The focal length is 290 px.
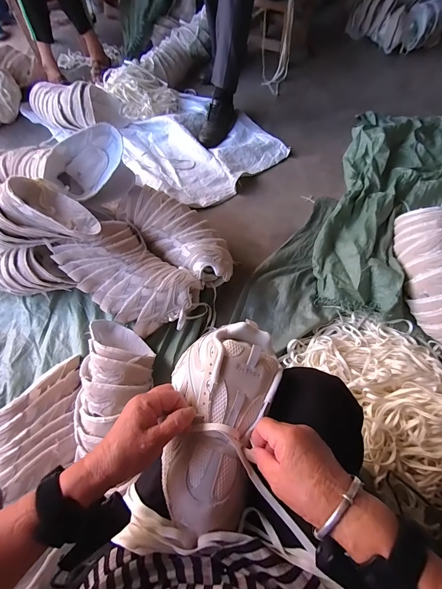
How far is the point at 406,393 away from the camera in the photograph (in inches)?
24.92

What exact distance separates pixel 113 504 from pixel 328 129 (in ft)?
4.786

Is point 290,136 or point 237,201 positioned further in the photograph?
point 290,136

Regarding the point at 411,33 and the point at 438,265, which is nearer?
the point at 438,265

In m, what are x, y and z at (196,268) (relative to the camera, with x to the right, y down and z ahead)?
(-0.068, -0.071, 0.799)

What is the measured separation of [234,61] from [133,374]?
49.67 inches

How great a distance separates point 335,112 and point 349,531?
5.060ft

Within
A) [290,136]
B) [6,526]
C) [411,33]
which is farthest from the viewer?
[411,33]

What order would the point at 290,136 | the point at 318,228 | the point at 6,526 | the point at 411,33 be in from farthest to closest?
the point at 411,33, the point at 290,136, the point at 318,228, the point at 6,526

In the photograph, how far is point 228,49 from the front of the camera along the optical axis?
111.4cm

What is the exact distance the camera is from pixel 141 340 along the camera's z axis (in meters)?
0.821

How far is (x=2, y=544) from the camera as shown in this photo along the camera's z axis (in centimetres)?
24.4

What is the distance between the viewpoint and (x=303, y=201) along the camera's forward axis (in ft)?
3.477

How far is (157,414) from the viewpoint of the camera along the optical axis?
12.66 inches

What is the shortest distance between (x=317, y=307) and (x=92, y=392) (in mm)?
636

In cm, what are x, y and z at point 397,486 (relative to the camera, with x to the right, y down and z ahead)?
(38.6, 41.8, 62.6)

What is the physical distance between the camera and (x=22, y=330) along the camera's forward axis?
2.915 ft

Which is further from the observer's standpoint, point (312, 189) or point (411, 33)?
point (411, 33)

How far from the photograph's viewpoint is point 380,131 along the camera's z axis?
1.095 meters

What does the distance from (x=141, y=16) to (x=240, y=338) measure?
1.833 m

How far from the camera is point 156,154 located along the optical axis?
1.217 m

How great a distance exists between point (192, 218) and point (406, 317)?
0.694 metres

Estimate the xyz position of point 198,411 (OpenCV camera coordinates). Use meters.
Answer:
(-0.028, 0.142, 0.349)
